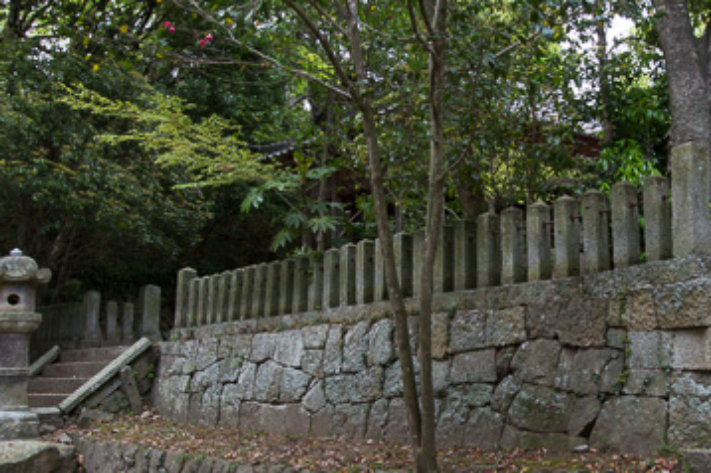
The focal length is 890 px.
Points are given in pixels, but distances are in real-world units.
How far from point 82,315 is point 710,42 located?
410 inches

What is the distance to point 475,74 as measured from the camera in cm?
667

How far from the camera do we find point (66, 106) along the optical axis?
13.6m

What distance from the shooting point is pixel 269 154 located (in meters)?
13.8

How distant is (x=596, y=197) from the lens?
627 cm

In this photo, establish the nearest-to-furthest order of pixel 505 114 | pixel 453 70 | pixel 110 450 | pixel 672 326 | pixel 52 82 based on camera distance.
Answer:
pixel 672 326
pixel 453 70
pixel 505 114
pixel 110 450
pixel 52 82

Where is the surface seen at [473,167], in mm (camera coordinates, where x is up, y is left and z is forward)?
(632, -1102, 8160)

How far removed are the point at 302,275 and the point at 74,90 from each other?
580cm

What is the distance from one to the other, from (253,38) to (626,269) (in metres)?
3.50

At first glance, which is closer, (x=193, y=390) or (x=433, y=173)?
(x=433, y=173)

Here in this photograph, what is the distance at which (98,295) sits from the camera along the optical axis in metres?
14.8

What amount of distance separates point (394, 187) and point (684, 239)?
3.92 meters

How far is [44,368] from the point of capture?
14.0 m

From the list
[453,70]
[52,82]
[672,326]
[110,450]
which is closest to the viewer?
[672,326]

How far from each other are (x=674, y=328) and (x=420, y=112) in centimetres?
285

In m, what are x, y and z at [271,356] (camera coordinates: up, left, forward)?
(-1.31, 0.87, 9.96)

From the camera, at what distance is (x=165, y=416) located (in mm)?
11967

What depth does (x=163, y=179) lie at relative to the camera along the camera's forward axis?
45.6ft

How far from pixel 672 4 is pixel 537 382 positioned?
200 inches

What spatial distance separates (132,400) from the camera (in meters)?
12.3

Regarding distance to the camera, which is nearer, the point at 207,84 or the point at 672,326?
the point at 672,326

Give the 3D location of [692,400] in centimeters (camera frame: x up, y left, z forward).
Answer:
(-104, -213, 535)

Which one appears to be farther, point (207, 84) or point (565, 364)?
point (207, 84)
